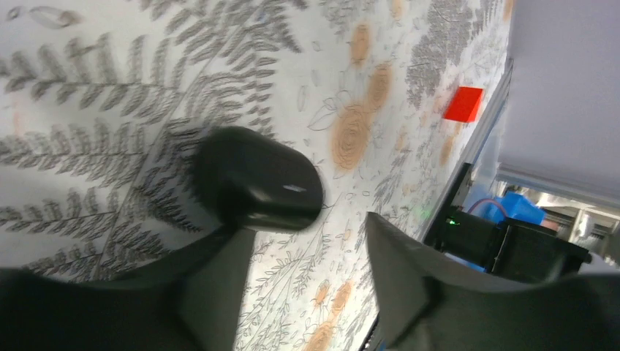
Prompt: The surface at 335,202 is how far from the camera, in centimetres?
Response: roughly 21.1 centimetres

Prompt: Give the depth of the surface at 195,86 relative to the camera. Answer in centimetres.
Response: roughly 11.3 centimetres

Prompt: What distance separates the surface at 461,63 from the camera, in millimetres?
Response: roughly 328 millimetres

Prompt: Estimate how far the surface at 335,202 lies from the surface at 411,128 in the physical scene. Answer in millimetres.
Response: roughly 114 millimetres

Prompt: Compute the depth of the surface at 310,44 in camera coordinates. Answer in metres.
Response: roughly 0.150 metres

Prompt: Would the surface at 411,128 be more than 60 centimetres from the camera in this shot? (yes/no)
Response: no

